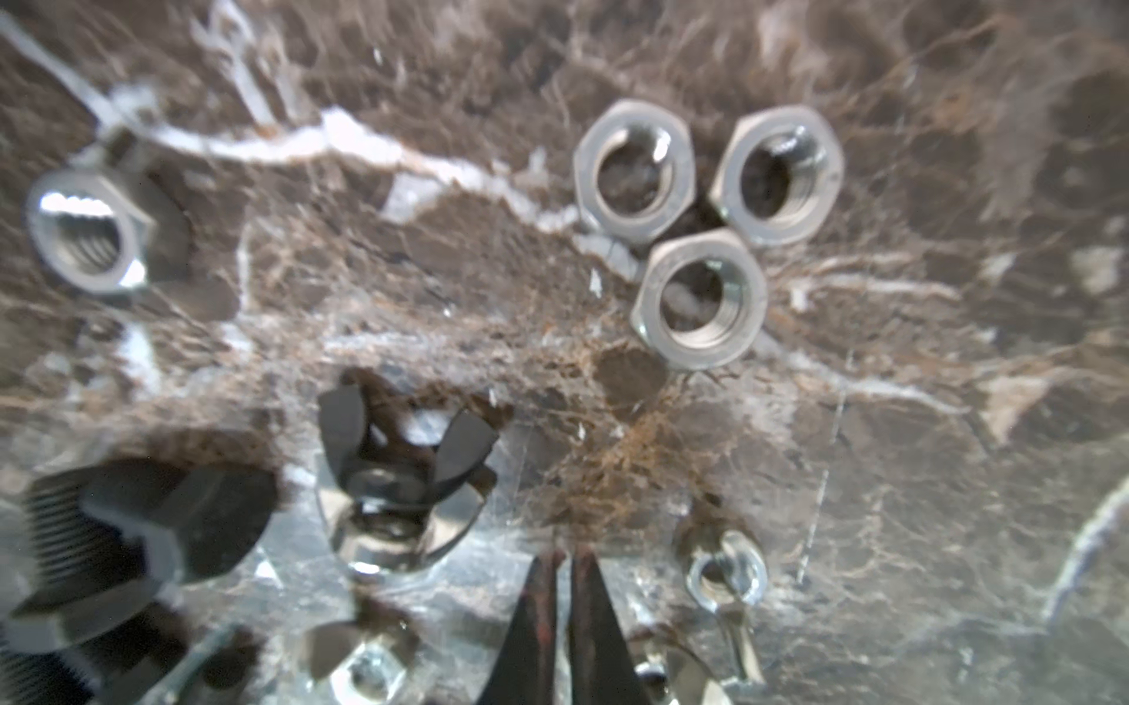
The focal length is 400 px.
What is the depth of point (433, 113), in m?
0.077
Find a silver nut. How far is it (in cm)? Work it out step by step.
Pixel: (633, 118)
Opposite edges: (578, 145), (694, 197)
Size in pixels = √((694 - 578)² + (197 - 145)²) = 127 px
Real size ≈ 2.2 cm
Distance from the camera = focal length · real size / size in pixels = 400 · 2.2 / 127 = 6.9 cm
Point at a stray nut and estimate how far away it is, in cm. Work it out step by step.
Pixel: (703, 348)
Opposite edges: (630, 317), (767, 286)
Size in pixels = √((767 - 630)² + (317 - 286)²) = 140 px
Real size ≈ 2.5 cm
Distance from the camera = focal length · real size / size in pixels = 400 · 2.5 / 140 = 7.1 cm
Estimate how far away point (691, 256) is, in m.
0.071
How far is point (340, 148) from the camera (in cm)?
7.9
